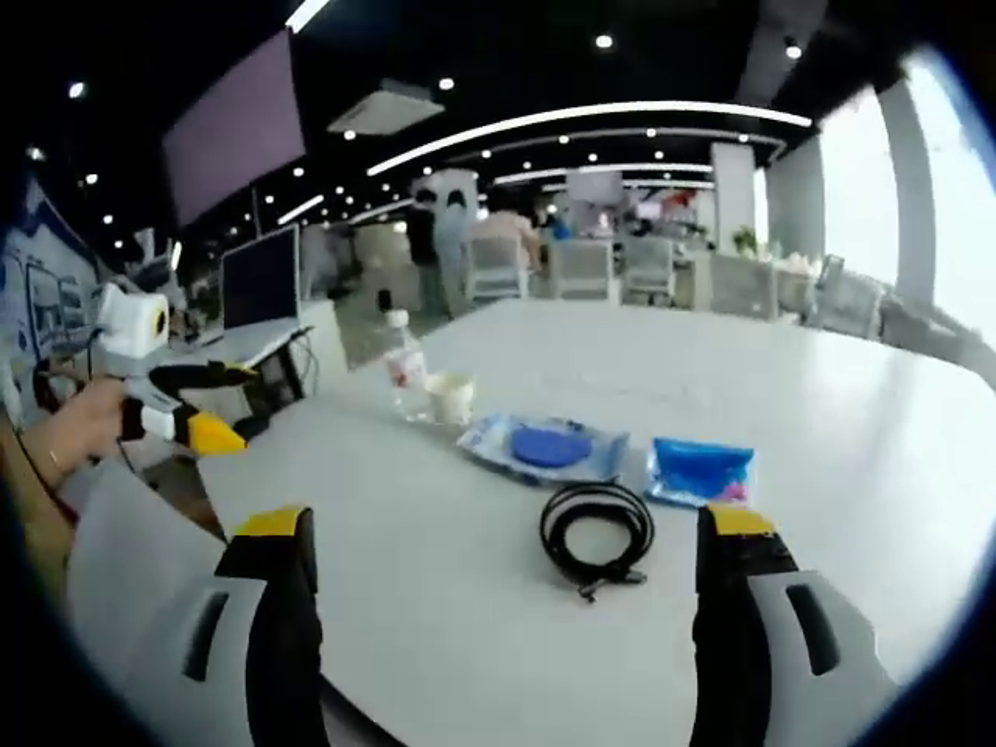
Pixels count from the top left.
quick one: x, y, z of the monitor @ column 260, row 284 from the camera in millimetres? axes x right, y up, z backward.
(-610, 210, -646)

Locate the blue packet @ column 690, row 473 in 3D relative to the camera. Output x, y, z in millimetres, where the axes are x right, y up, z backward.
(211, -121, -319)

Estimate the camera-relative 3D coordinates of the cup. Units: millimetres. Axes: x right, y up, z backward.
(-75, -38, -435)

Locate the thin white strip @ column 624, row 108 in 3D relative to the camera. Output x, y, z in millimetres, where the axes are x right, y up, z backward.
(1416, 3045, -2800)

